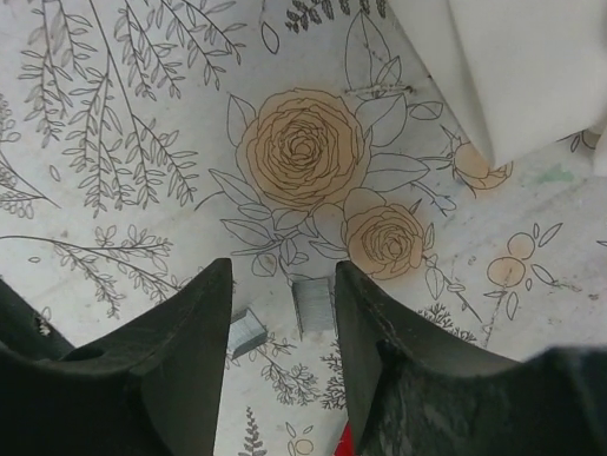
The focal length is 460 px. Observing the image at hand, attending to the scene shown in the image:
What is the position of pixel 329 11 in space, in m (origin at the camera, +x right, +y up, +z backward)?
(0.008, 0.064, -0.134)

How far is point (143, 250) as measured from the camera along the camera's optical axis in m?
0.158

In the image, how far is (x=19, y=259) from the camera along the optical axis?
16.0 cm

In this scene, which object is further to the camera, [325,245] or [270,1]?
[325,245]

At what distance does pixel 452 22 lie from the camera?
121 mm

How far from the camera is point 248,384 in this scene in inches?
6.87

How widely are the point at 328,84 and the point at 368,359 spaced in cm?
8.6

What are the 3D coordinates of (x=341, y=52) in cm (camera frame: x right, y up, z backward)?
(1.1, 5.3, -13.8)

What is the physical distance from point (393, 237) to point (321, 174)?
3.2cm

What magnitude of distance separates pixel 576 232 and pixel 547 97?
0.057m

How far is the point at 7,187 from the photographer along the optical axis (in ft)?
0.499

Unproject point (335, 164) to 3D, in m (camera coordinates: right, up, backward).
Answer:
(0.010, 0.020, -0.148)

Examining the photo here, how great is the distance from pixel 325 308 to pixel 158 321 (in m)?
0.080

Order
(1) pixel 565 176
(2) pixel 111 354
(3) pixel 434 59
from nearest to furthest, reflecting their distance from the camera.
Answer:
(2) pixel 111 354 → (3) pixel 434 59 → (1) pixel 565 176

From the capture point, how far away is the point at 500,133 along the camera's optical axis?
12.5 centimetres

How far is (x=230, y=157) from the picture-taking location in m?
0.148

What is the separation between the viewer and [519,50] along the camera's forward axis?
0.116m

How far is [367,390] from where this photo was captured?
0.295ft

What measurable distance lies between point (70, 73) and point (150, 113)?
28mm

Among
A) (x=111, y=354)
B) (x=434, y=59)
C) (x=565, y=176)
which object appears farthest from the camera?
(x=565, y=176)

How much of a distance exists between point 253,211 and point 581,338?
12.4cm

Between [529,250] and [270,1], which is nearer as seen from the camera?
[270,1]

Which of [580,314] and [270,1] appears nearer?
[270,1]
